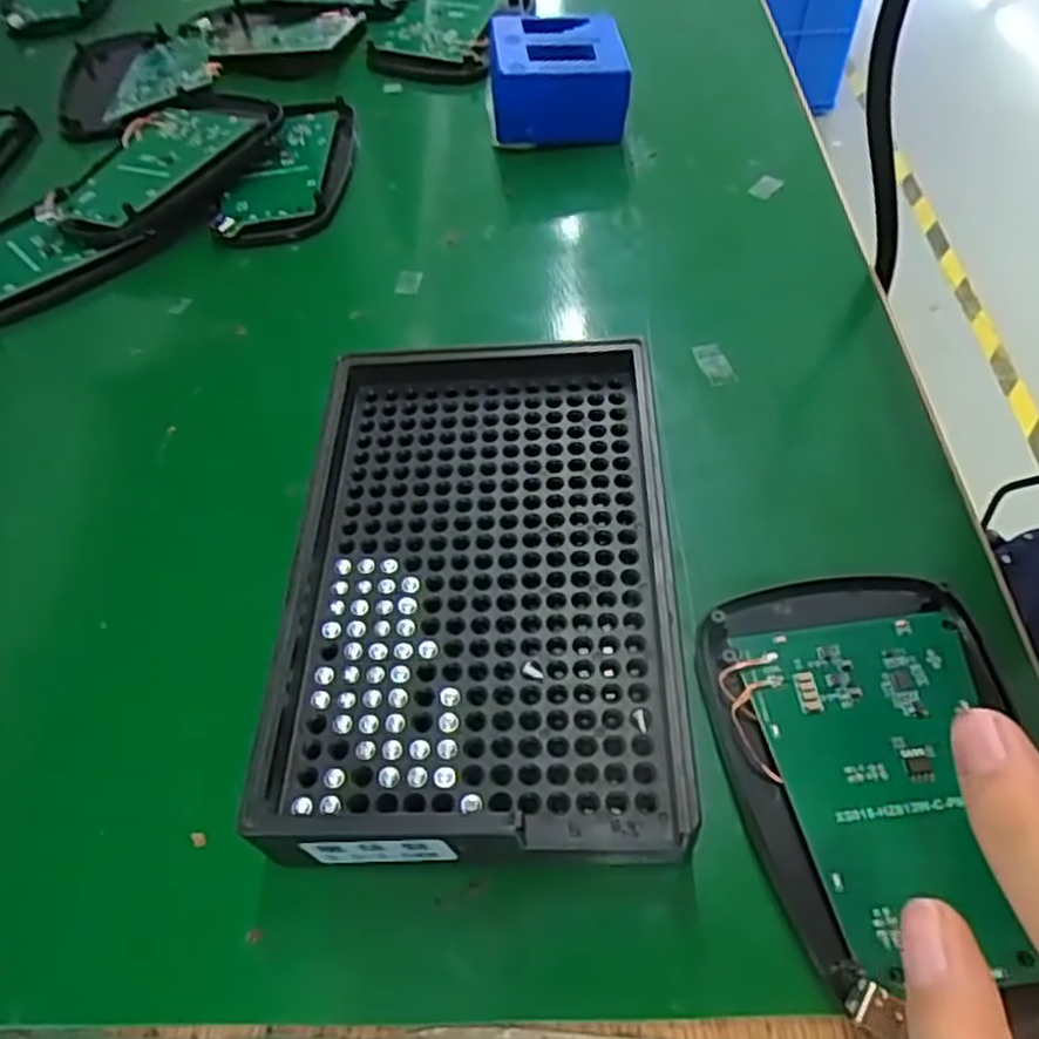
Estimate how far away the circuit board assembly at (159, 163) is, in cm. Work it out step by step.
Edges: (52, 222), (276, 104)
Actual size ≈ 10.4 cm
Apparent size = √((276 - 52)² + (222 - 104)²) = 253 px
Focal length ≈ 820 px
Depth = focal length · actual size / apparent size = 820 · 10.4 / 253 = 33.7 cm
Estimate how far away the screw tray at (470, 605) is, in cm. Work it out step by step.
Edges: (470, 350), (470, 859)
Actual size ≈ 12.8 cm
Apparent size = 859 - 350 = 509 px
Depth = focal length · actual size / apparent size = 820 · 12.8 / 509 = 20.6 cm
